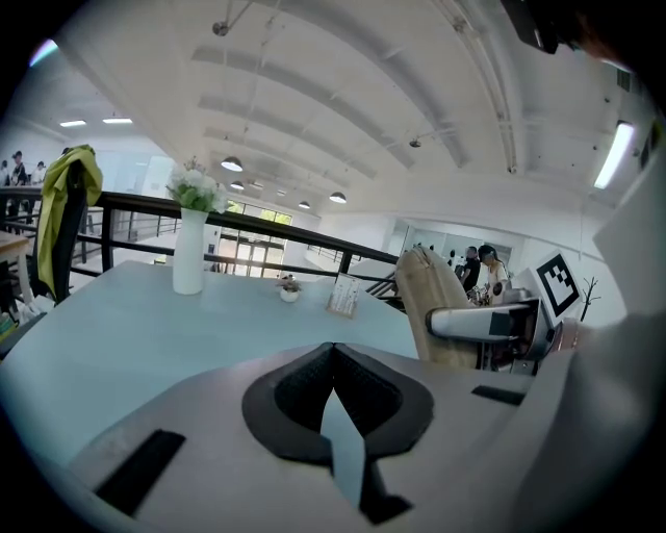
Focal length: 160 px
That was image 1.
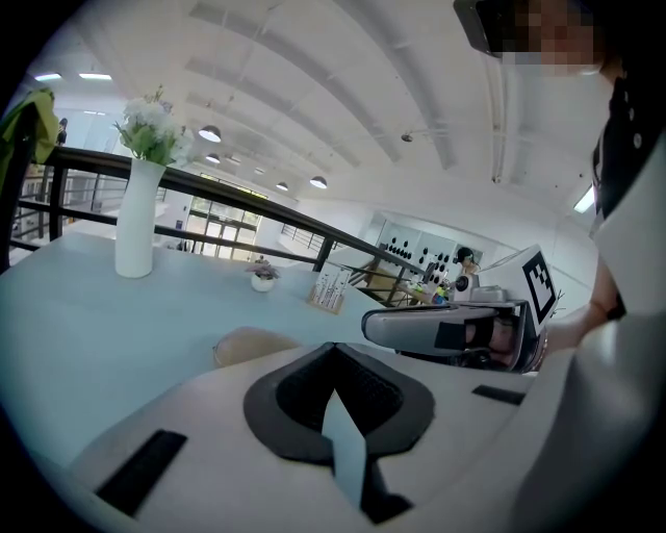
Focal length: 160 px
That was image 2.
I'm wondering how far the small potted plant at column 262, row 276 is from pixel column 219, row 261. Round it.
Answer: My estimate is 0.2 metres.
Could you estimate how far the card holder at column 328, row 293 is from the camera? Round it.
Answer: Somewhere near 0.5 metres.
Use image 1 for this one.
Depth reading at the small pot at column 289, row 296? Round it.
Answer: It's about 0.5 metres away.
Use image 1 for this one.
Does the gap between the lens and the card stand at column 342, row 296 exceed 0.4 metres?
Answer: yes
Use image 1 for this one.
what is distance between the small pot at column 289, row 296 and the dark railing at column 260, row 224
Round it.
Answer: Best guess: 0.4 metres.
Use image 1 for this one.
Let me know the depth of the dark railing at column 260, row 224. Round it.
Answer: I'd say 0.7 metres.
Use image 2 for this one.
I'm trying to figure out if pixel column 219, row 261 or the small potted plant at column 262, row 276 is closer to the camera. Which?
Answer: The small potted plant at column 262, row 276, it seems.
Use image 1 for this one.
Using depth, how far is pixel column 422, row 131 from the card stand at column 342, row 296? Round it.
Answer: My estimate is 3.7 metres.
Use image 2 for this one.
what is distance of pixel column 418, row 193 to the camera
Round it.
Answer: Somewhere near 3.5 metres.
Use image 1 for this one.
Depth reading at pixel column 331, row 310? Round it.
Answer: Roughly 0.5 metres from the viewpoint.
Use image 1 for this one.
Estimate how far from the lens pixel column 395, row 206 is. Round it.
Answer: Somewhere near 4.2 metres.
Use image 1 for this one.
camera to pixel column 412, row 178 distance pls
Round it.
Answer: The camera is 3.8 metres from pixel column 412, row 178.
